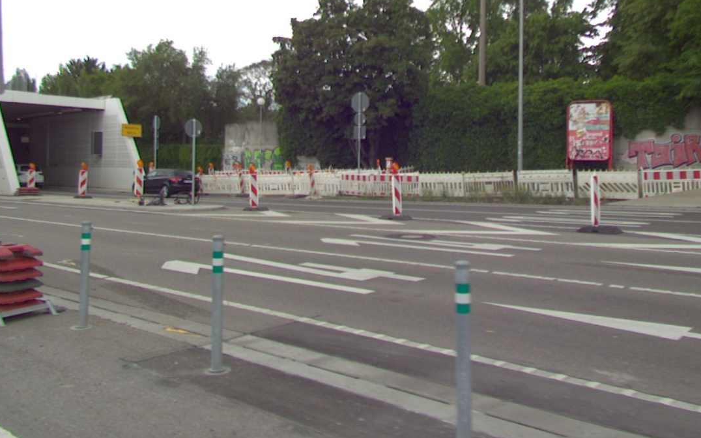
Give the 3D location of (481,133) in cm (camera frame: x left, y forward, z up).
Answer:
(-662, 3237, 419)

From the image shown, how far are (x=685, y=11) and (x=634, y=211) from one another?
11.4m

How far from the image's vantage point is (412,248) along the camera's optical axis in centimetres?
1145

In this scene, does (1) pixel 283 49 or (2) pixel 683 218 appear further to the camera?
(1) pixel 283 49

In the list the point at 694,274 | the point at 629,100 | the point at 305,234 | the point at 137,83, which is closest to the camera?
the point at 694,274

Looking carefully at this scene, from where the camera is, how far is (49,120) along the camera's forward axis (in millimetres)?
52476

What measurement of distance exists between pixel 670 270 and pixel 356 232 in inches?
277

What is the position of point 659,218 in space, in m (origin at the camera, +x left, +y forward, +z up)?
(-8.43, 17.56, 0.03)

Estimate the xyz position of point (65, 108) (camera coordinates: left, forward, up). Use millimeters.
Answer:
(19070, 43540, 7206)

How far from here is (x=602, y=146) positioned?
93.8ft

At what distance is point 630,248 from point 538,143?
819 inches

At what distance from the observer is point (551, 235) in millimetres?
13231

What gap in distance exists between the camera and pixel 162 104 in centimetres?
5577

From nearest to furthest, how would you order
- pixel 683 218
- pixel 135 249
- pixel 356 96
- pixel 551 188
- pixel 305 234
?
pixel 135 249, pixel 305 234, pixel 683 218, pixel 551 188, pixel 356 96

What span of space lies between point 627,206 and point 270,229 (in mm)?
12224

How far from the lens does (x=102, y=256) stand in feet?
36.5

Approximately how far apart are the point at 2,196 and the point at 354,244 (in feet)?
81.4

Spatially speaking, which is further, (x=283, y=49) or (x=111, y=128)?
(x=111, y=128)

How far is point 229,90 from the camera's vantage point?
187 ft

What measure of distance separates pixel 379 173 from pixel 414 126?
3093 mm

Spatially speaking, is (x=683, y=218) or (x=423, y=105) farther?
(x=423, y=105)

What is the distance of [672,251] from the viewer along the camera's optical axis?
34.8ft

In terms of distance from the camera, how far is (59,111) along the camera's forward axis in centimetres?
4568
